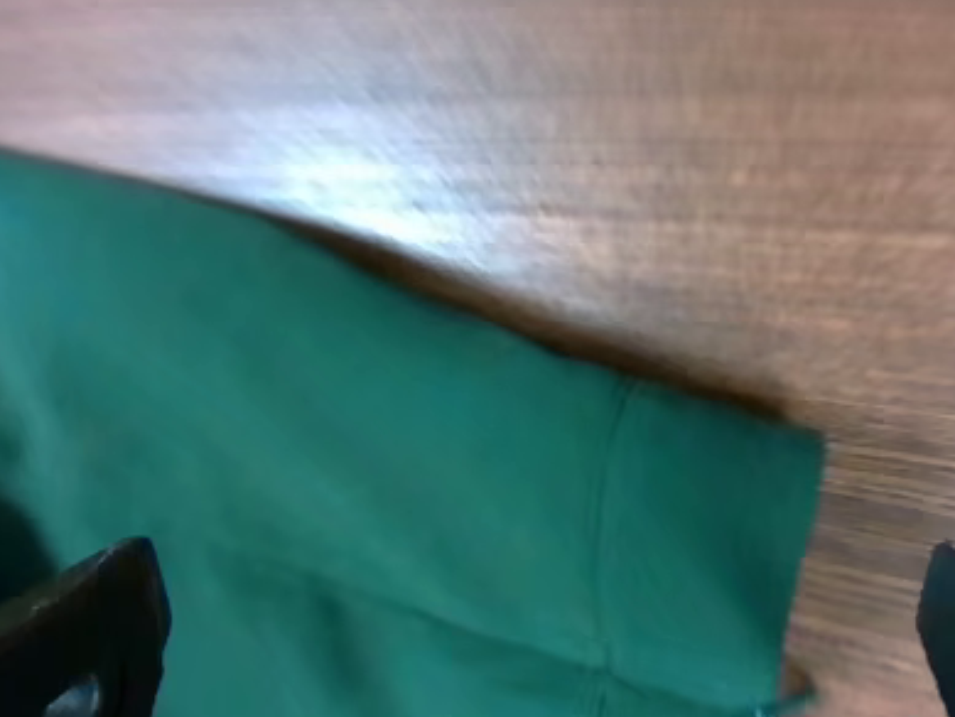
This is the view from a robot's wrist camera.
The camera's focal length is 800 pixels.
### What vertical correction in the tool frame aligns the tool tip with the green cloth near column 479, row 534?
down 6.2 centimetres

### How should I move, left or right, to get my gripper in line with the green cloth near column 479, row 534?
left

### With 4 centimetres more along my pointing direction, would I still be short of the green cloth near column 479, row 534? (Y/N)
Y

